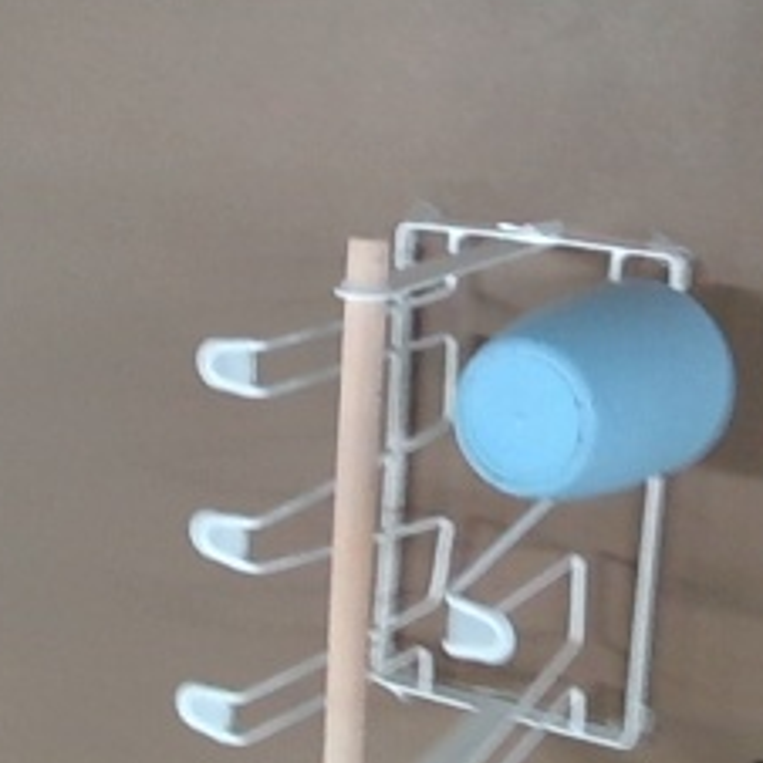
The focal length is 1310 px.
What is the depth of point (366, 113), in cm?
61.3
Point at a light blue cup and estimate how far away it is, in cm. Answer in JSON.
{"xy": [595, 396], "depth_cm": 42.1}
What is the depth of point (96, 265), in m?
0.692
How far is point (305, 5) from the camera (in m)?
0.617
